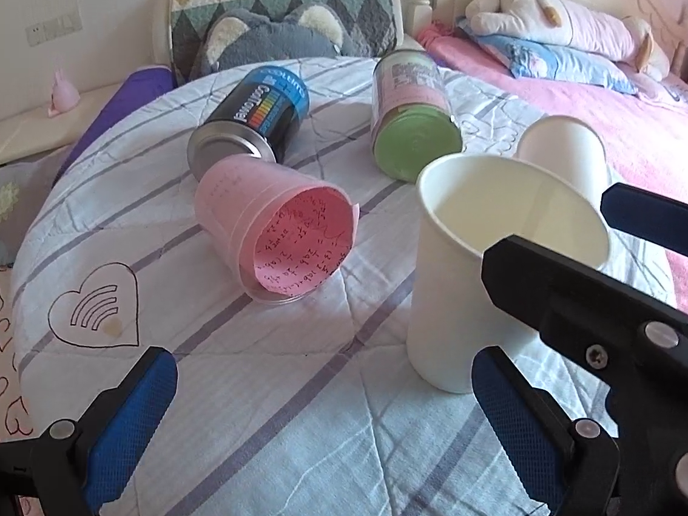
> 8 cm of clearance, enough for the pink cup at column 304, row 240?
yes
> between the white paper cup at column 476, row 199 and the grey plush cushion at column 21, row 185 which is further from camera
the grey plush cushion
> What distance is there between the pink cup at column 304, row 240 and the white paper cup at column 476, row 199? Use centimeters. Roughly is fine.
11 cm
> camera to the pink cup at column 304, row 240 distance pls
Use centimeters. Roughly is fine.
22 cm
